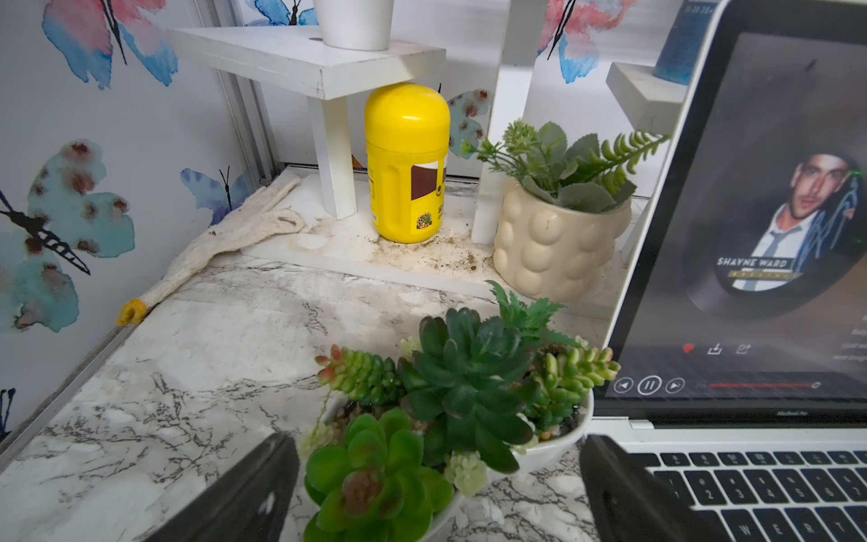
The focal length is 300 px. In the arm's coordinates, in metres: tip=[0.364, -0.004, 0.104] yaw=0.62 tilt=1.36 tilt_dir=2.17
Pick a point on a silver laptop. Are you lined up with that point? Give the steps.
Silver laptop: pixel (733, 403)
Going straight down, the gripper lands at: (431, 490)
Error right in the image ≈ 0.208 m
Error up in the image ≈ 0.066 m
Image right, in the arm's axes = (cos(yaw), sin(yaw)) = (cos(0.62), sin(0.62)) = (0.814, 0.581)
Image up, in the arm's axes = (-sin(yaw), cos(yaw)) = (-0.581, 0.814)
Move = error right × image right + error up × image up = 0.208 × (0.814, 0.581) + 0.066 × (-0.581, 0.814) = (0.131, 0.175) m
Target = tip + move = (0.364, -0.004) + (0.131, 0.175) = (0.495, 0.171) m
Distance to move = √(0.131² + 0.175²) = 0.219 m
Lined up (within 0.02 m)? 0.219 ≥ 0.02, so no
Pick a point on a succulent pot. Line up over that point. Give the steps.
Succulent pot: pixel (552, 243)
Going straight down, the gripper lands at: (431, 490)
Error right in the image ≈ 0.088 m
Error up in the image ≈ 0.147 m
Image right, in the arm's axes = (cos(yaw), sin(yaw)) = (cos(0.62), sin(0.62)) = (0.814, 0.581)
Image up, in the arm's axes = (-sin(yaw), cos(yaw)) = (-0.581, 0.814)
Move = error right × image right + error up × image up = 0.088 × (0.814, 0.581) + 0.147 × (-0.581, 0.814) = (-0.014, 0.171) m
Target = tip + move = (0.364, -0.004) + (-0.014, 0.171) = (0.350, 0.167) m
Distance to move = √((-0.014)² + 0.171²) = 0.172 m
Lined up to begin with (within 0.02 m)? 0.172 ≥ 0.02, so no
